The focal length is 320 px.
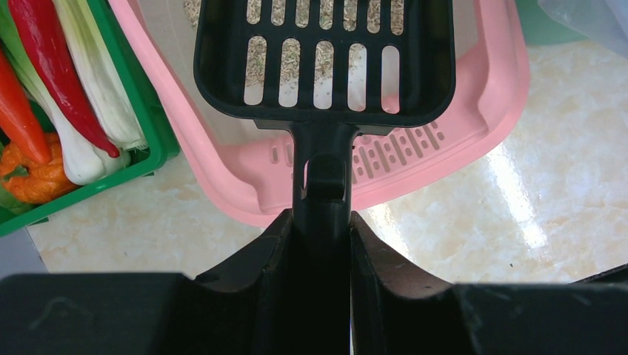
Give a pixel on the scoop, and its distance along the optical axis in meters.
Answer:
(326, 66), 0.132 meters

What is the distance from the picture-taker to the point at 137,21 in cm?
21.1

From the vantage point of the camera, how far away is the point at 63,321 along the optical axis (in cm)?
3.1

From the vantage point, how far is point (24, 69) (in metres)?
0.297

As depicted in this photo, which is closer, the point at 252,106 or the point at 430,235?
the point at 252,106

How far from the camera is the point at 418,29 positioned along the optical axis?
0.140 m

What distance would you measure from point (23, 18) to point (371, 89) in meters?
0.323

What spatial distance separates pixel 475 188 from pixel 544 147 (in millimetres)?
77

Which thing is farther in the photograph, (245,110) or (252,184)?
(252,184)

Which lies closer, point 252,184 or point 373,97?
point 373,97

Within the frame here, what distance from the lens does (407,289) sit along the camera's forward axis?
6.8 centimetres

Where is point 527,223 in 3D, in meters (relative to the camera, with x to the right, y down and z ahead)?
(0.212, 0.047, 0.323)

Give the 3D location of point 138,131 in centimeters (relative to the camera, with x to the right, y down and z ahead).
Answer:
(-17.9, -4.6, 31.4)

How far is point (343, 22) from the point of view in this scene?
13.2 centimetres

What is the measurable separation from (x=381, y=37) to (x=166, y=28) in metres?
0.247

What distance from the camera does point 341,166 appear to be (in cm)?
12.0

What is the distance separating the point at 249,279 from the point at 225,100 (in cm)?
7.8

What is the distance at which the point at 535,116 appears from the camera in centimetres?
31.4
